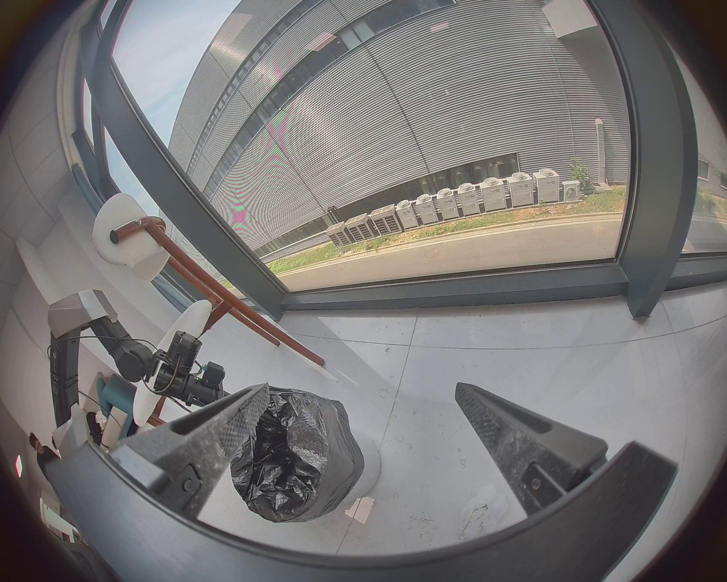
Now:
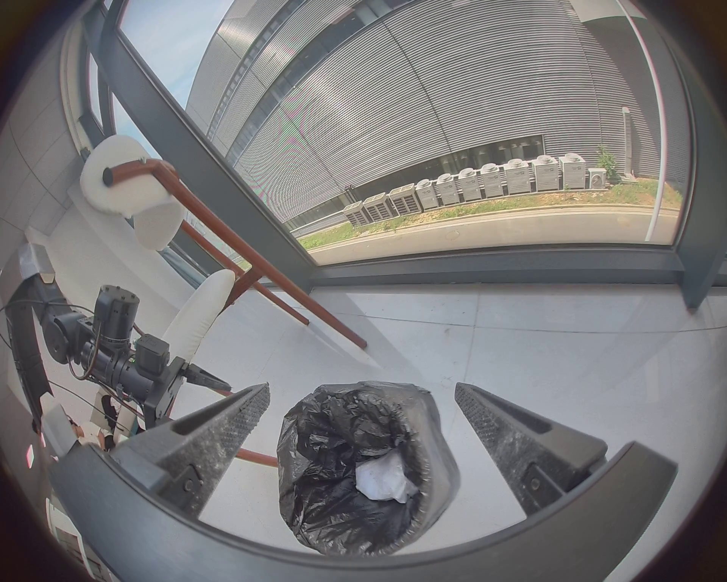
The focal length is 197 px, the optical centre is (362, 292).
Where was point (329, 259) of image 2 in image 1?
[301, 285]
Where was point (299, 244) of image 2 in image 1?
[272, 271]
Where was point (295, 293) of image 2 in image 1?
[258, 321]
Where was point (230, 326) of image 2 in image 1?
[211, 347]
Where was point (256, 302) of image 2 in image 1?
[235, 324]
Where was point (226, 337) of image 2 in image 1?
[208, 357]
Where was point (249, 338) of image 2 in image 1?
[228, 358]
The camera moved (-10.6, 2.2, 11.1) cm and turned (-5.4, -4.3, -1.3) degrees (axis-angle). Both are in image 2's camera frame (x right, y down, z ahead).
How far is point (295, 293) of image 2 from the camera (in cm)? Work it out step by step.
In image 1: (258, 321)
Lens distortion: too large to triangulate
Estimated depth ≈ 43.6 cm
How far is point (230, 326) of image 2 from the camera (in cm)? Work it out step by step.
In image 1: (211, 347)
Lens distortion: too large to triangulate
Estimated depth ≈ 138.7 cm
